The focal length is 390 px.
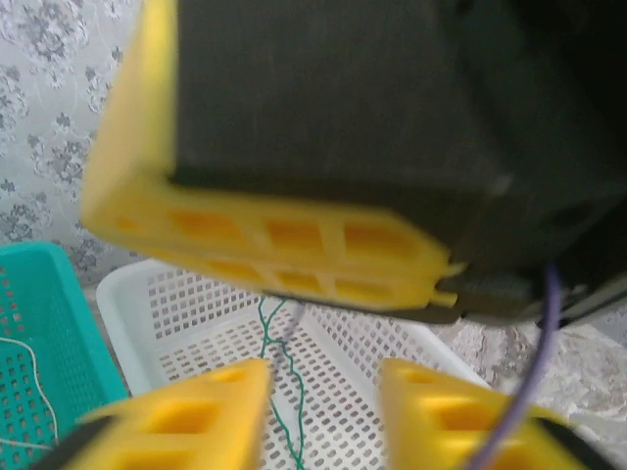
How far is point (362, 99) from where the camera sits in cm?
4.0

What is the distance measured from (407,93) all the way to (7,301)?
47.5 cm

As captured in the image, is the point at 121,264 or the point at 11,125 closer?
the point at 11,125

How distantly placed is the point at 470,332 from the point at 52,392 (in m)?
0.517

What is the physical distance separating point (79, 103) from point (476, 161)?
17.99 inches

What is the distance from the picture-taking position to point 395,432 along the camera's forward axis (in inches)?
2.63

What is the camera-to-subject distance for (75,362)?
32.9cm

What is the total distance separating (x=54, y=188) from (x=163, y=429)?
0.448 m

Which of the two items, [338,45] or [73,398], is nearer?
[338,45]

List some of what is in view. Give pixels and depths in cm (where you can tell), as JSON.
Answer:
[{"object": "white basket", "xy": [186, 304], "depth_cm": 43.2}, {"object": "green cable", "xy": [293, 371]}]

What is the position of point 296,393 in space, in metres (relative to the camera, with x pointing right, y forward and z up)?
(-0.024, 0.415, -0.171)

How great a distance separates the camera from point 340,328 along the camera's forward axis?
0.465 meters

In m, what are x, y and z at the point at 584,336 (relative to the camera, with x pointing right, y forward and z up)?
(0.423, 0.604, -0.160)

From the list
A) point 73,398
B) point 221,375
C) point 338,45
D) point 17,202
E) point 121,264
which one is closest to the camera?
point 338,45

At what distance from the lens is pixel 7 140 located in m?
0.366

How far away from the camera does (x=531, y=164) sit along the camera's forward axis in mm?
39

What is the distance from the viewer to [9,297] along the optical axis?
14.99 inches

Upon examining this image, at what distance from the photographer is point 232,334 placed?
0.462 metres
